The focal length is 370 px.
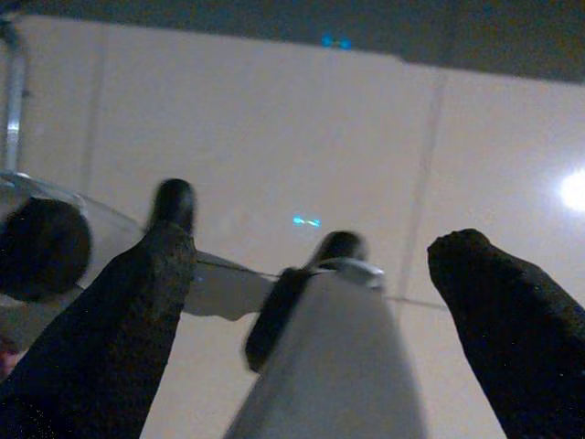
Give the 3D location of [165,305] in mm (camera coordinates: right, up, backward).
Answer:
(-28, -20, -79)

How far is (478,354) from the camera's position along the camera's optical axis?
0.257 feet

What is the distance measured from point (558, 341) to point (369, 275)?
19.4 centimetres

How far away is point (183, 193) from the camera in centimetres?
53.3

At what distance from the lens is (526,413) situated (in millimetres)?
65

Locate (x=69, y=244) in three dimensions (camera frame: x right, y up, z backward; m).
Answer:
(-0.166, -0.023, -0.268)

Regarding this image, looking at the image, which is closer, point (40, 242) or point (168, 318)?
point (168, 318)

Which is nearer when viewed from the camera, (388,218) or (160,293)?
(160,293)

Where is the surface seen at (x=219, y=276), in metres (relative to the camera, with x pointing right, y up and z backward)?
(-0.121, -0.106, -0.609)

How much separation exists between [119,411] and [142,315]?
0.016 m

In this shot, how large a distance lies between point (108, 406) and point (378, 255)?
0.554 metres

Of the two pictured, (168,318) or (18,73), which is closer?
(168,318)

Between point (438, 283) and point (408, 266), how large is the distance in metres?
0.502

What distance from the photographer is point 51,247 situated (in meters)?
0.256

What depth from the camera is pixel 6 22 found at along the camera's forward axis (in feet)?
2.068

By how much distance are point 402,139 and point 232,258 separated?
1.115 feet

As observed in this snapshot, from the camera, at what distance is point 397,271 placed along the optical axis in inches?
22.79

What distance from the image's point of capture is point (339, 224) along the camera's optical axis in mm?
588

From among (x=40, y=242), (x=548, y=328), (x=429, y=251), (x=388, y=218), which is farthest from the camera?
(x=388, y=218)

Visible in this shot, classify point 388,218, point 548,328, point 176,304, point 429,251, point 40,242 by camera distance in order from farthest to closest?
1. point 388,218
2. point 40,242
3. point 429,251
4. point 176,304
5. point 548,328

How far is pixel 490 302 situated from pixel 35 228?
0.936 ft

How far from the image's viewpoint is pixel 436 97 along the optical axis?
575 millimetres

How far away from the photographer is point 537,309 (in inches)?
2.60
